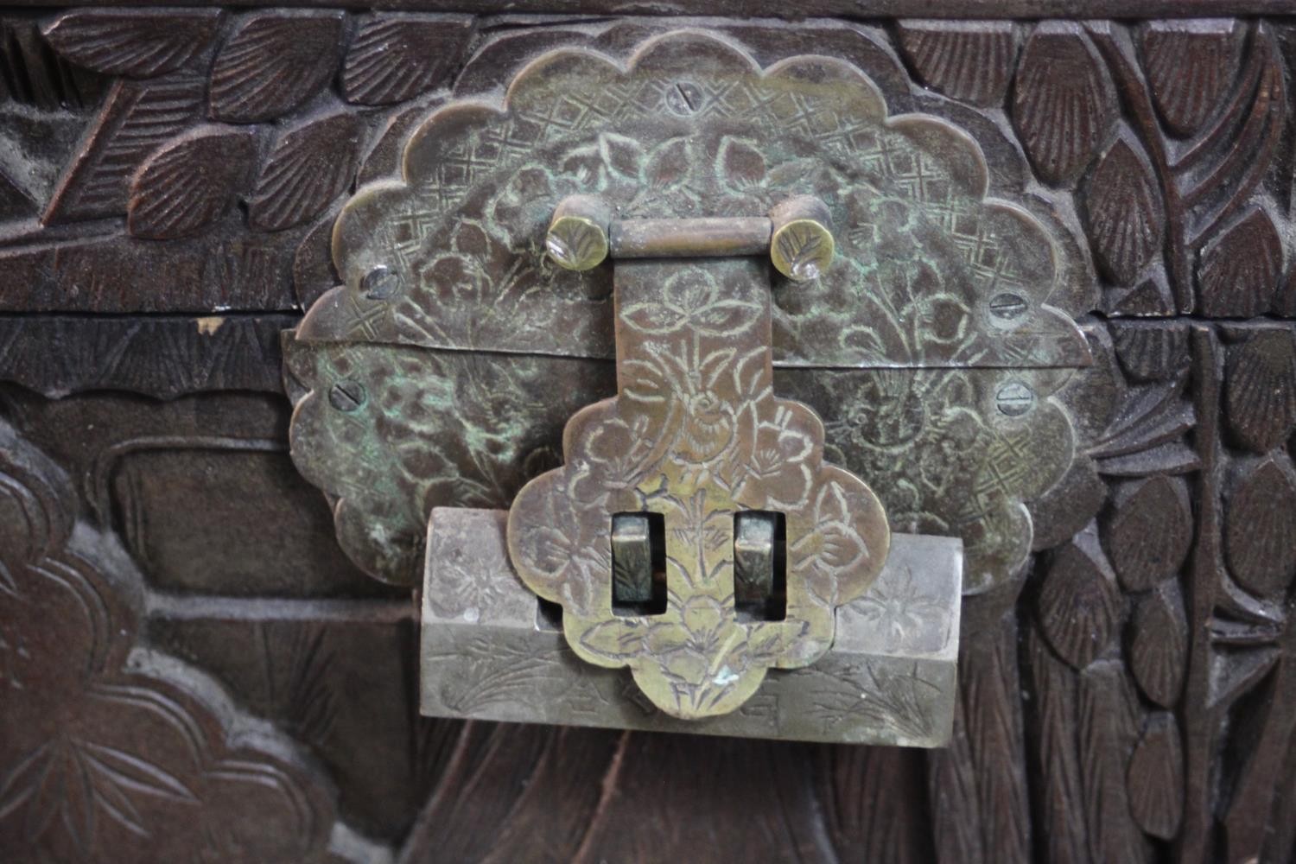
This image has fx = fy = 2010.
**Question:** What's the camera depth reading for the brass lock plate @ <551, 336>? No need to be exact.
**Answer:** About 31 cm from the camera.

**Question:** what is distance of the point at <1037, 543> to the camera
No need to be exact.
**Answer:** 32 cm or so.

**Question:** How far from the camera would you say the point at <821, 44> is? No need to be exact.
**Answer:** Maybe 29 cm.

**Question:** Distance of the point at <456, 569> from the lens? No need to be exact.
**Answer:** Approximately 31 cm.

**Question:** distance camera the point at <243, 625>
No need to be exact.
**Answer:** Looks like 34 cm.

